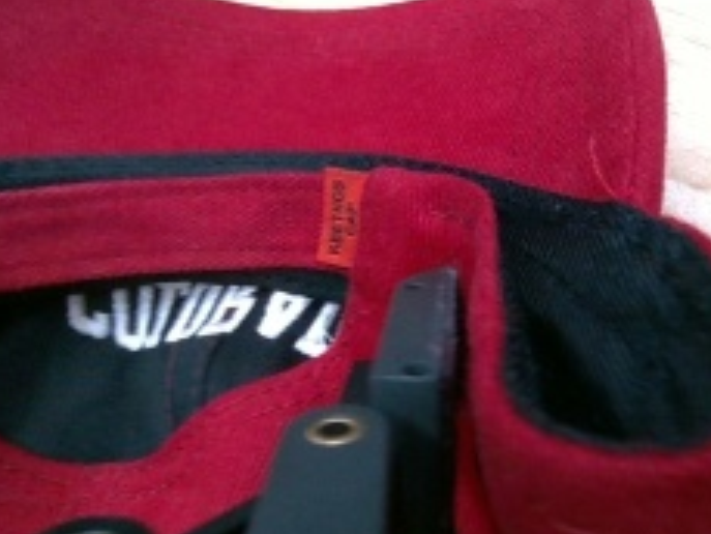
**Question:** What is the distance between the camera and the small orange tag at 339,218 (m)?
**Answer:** ~0.128 metres

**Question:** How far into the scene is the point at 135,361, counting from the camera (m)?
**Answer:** ~0.137 metres

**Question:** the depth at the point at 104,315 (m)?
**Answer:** ~0.145 metres

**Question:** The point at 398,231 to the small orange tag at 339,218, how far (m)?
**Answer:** ~0.017 metres

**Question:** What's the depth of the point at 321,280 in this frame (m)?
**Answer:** ~0.133 metres

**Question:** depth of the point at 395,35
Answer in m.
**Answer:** ~0.177 metres

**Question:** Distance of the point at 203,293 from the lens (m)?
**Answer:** ~0.141 metres

